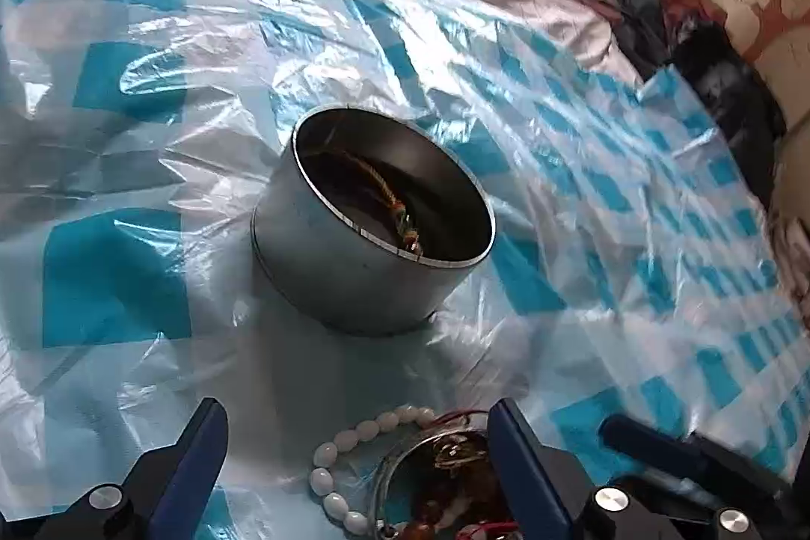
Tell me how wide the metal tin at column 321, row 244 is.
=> 8.6 cm
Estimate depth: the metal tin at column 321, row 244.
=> 16.5 cm
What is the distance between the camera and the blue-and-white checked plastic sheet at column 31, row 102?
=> 15.6 cm
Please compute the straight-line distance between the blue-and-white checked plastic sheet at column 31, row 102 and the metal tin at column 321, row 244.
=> 14.8 cm
